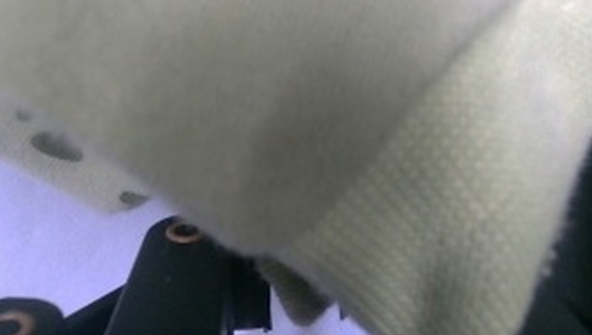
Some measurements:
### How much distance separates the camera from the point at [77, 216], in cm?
Approx. 10.1 centimeters.

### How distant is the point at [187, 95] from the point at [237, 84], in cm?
Approx. 0.7 centimeters.

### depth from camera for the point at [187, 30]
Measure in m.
Approx. 0.063 meters.

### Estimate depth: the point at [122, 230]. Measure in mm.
Approx. 96 millimeters.

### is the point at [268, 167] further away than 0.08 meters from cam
No.

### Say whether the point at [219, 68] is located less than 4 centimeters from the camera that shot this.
No.

